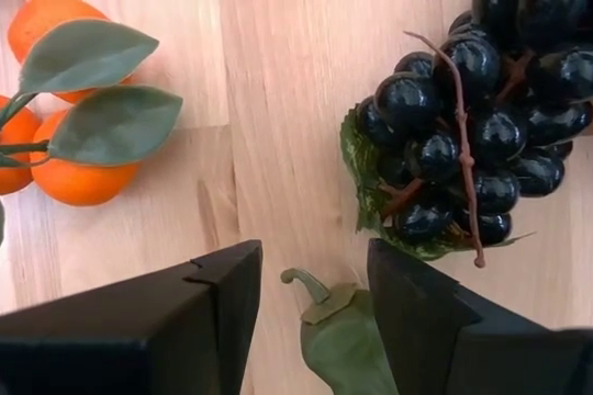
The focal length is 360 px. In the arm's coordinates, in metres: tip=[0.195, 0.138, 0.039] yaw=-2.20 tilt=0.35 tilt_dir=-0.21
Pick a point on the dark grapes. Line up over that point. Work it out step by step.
Dark grapes: at (476, 122)
Where the gripper would land: (318, 234)
Error right in the image ≈ 0.048 m
Error up in the image ≈ 0.041 m
Image right, in the arm's axes = (cos(yaw), sin(yaw)) = (cos(-2.20), sin(-2.20)) = (-0.589, -0.808)
Image up, in the arm's axes = (-sin(yaw), cos(yaw)) = (0.808, -0.589)
Move = error right × image right + error up × image up = 0.048 × (-0.589, -0.808) + 0.041 × (0.808, -0.589) = (0.005, -0.063) m
Target = tip + move = (0.195, 0.138) + (0.005, -0.063) = (0.200, 0.075) m
Distance to move = √(0.005² + (-0.063)²) = 0.063 m
Already lined up (within 0.02 m)? 0.063 ≥ 0.02, so no
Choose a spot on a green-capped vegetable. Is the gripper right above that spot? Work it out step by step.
Green-capped vegetable: at (335, 330)
Where the gripper would land: (318, 234)
Error right in the image ≈ 0.008 m
Error up in the image ≈ -0.033 m
Image right, in the arm's axes = (cos(yaw), sin(yaw)) = (cos(-2.20), sin(-2.20)) = (-0.589, -0.808)
Image up, in the arm's axes = (-sin(yaw), cos(yaw)) = (0.808, -0.589)
Move = error right × image right + error up × image up = 0.008 × (-0.589, -0.808) + (-0.033) × (0.808, -0.589) = (-0.031, 0.013) m
Target = tip + move = (0.195, 0.138) + (-0.031, 0.013) = (0.164, 0.151) m
Distance to move = √((-0.031)² + 0.013²) = 0.034 m
Lined up (within 0.02 m)? 0.034 ≥ 0.02, so no
